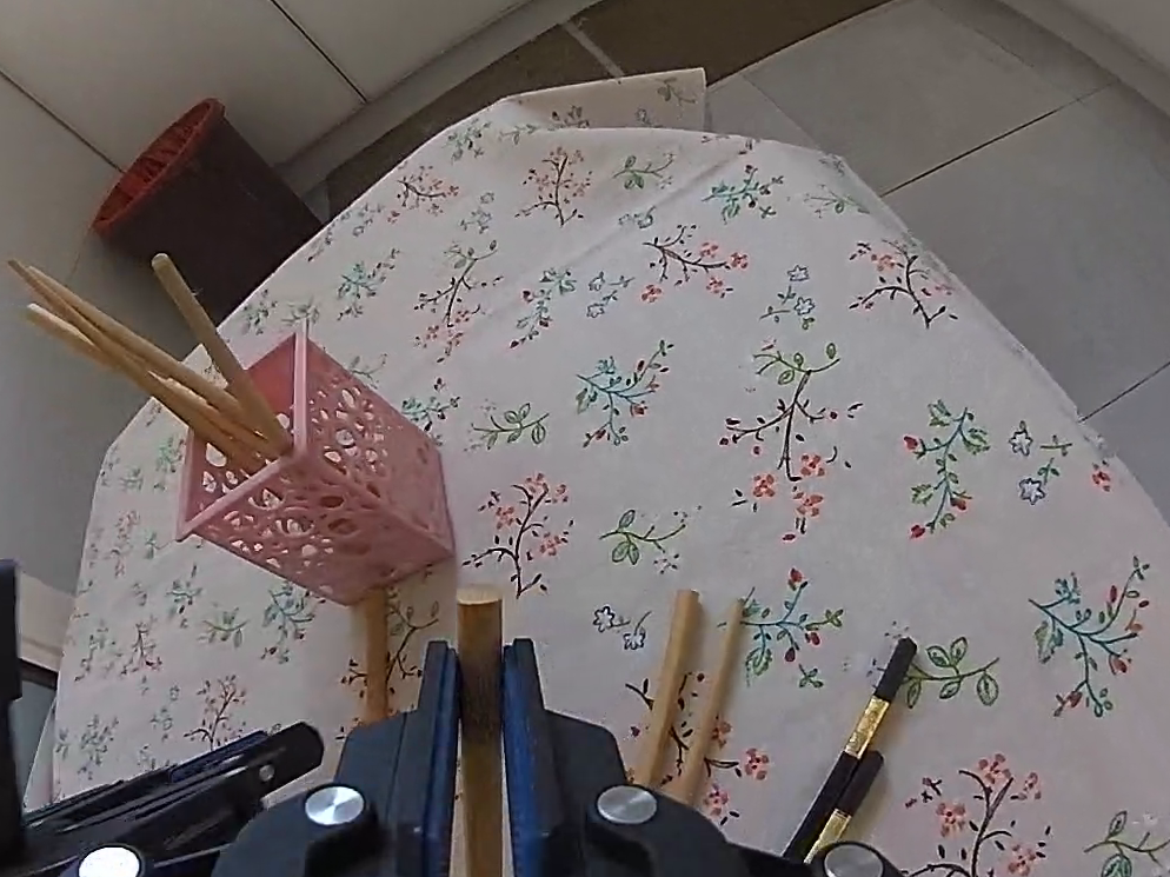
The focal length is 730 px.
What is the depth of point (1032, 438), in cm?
20.3
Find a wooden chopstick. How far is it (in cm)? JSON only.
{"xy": [477, 611], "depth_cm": 11.1}
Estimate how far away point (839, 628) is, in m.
0.222
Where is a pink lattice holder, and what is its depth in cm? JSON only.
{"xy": [346, 515], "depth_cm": 29.3}
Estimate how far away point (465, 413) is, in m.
0.366
